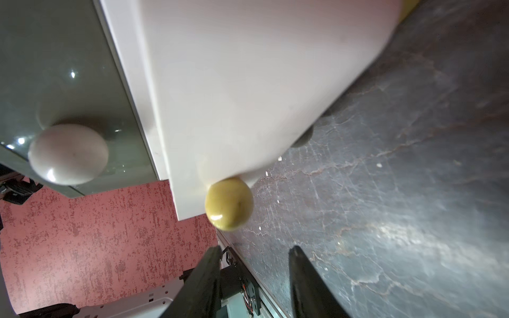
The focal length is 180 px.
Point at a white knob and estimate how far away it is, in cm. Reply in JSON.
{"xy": [67, 154], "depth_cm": 8.3}
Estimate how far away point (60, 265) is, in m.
0.572
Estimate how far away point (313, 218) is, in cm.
20.0
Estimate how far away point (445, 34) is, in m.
0.090
